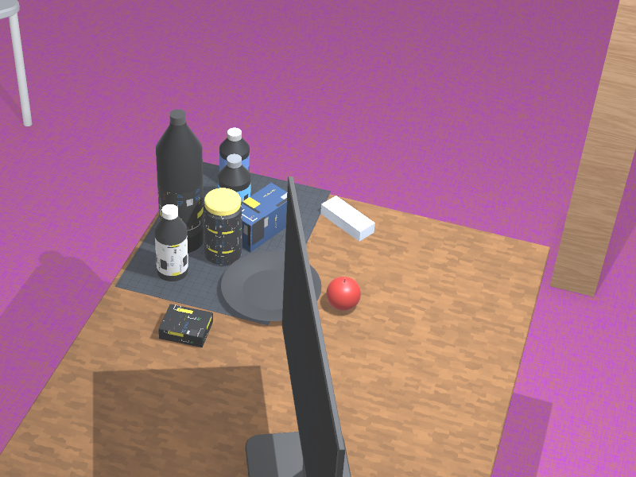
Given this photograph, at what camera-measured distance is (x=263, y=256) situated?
7.896ft

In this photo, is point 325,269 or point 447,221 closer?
point 325,269

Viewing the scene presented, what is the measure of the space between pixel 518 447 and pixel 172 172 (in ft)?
4.452

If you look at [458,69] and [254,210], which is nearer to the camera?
[254,210]

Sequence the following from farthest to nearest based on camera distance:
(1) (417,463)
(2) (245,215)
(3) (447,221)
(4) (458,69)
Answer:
(4) (458,69) → (3) (447,221) → (2) (245,215) → (1) (417,463)

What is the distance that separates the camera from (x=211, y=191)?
2.344 meters

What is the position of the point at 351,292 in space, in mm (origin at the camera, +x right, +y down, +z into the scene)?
(64, 101, 2287)

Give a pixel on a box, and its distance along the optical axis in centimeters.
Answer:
[185,325], 223.7 centimeters

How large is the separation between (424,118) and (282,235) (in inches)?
72.78

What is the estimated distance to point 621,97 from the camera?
313.5cm

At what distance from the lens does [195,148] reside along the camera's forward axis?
7.474 feet

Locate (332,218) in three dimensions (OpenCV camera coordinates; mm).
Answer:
(30, -42, 2508)

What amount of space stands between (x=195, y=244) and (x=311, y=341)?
740 millimetres

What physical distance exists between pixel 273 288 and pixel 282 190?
229mm

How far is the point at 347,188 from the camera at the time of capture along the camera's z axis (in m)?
3.913

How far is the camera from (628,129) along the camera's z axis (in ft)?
10.465

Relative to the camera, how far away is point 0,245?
11.927 ft

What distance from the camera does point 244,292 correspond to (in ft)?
7.687
